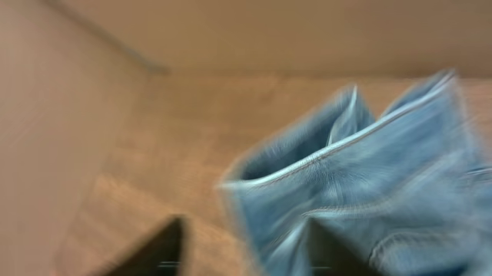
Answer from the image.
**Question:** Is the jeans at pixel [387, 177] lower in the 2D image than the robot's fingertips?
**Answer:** no

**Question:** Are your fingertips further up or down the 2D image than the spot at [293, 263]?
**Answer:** up

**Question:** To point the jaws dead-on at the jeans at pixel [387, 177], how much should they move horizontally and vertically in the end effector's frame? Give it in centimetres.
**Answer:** right: 21.1; down: 13.7

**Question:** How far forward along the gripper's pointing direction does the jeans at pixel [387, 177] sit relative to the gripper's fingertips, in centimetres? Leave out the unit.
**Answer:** 24.0

